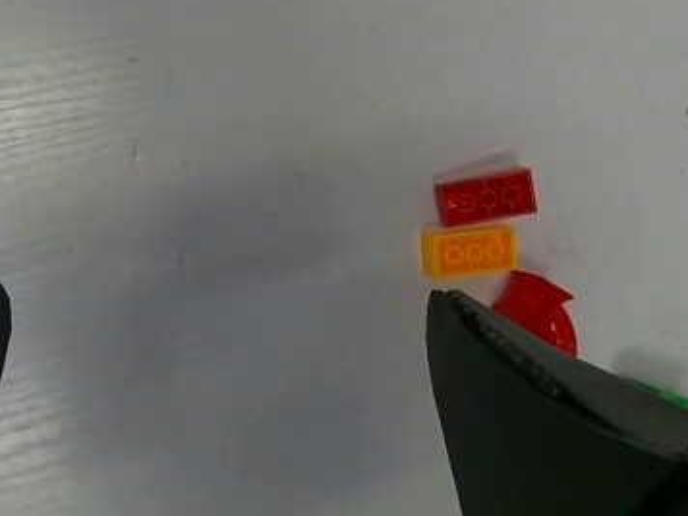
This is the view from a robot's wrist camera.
Direction to move the gripper sideways, away from the orange brick at pixel <468, 252>: left.
To line up with the red brick at pixel <487, 194>, the gripper should sidestep right.
